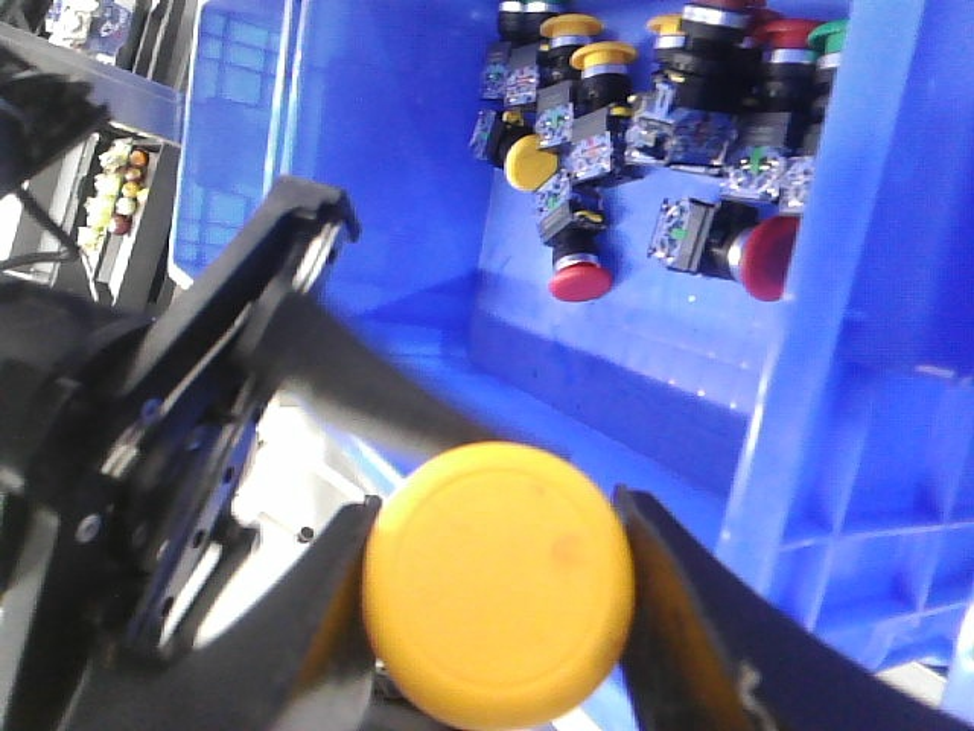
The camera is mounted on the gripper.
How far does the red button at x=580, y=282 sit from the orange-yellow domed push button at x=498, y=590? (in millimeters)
348 mm
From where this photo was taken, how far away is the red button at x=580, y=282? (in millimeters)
443 mm
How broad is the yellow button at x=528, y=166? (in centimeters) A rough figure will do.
3 cm
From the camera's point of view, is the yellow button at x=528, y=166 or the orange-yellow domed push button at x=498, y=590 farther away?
The yellow button
